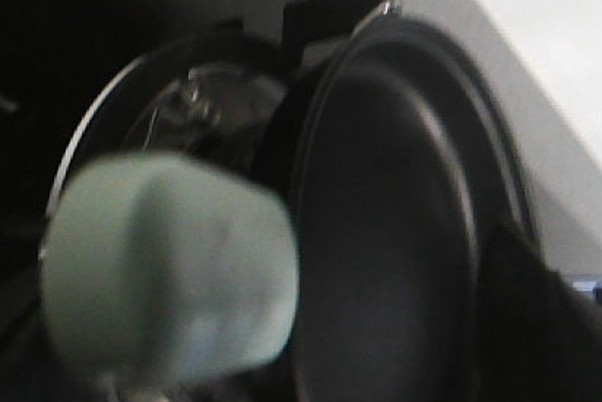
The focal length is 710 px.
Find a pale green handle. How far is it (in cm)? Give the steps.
Pixel: (171, 272)
Edge pixels: (170, 155), (170, 383)
Apparent span = 383 - 155 = 228 px
True span ≈ 2.8 cm
Distance = focal length * true span / apparent span = 710 * 2.8 / 228 = 8.7 cm
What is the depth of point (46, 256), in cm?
8.5
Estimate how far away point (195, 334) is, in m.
0.090
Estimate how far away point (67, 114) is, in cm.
22.0
